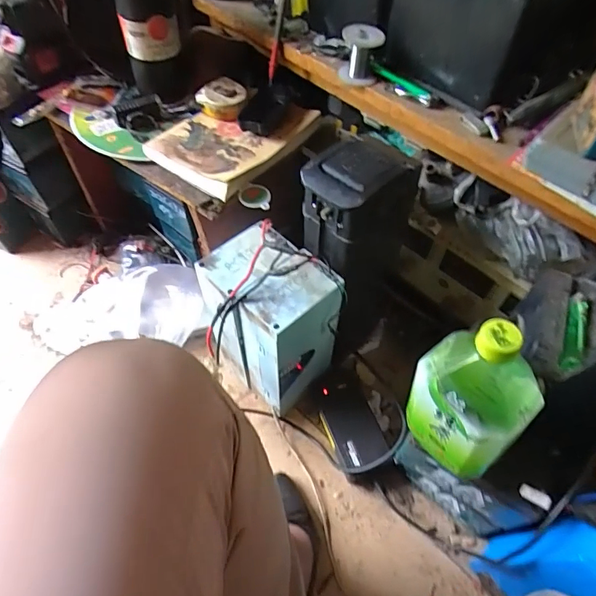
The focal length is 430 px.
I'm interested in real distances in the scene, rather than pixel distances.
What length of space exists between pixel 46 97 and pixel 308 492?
28.51 inches

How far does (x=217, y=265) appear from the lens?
54.1cm

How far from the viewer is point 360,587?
57.4 centimetres

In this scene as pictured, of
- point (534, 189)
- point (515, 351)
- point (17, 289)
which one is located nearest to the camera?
point (515, 351)

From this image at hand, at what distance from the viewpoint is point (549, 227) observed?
0.527 m

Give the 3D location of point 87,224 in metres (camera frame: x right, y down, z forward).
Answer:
(-0.420, -0.147, 0.859)

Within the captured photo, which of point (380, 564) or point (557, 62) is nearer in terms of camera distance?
point (557, 62)

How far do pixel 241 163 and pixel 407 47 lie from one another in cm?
25.7

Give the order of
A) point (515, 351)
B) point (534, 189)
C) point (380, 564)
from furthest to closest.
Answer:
point (380, 564) > point (534, 189) > point (515, 351)

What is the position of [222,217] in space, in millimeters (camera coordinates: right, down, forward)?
(-102, -108, 583)

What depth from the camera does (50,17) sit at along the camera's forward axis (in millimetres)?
639

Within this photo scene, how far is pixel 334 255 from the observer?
537 millimetres

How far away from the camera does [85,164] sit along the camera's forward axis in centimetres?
76.5

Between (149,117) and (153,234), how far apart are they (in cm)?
28.2

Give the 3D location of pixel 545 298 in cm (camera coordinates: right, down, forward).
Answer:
(25.1, 0.1, 43.7)

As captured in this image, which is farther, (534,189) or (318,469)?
(318,469)

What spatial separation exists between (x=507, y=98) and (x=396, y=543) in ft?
1.955

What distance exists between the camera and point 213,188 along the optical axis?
56.2cm

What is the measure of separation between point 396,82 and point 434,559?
636 millimetres

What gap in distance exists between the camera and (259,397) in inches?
27.35

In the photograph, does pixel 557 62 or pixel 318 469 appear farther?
pixel 318 469

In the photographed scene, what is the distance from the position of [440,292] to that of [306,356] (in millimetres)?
242

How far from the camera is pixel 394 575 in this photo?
22.92 inches
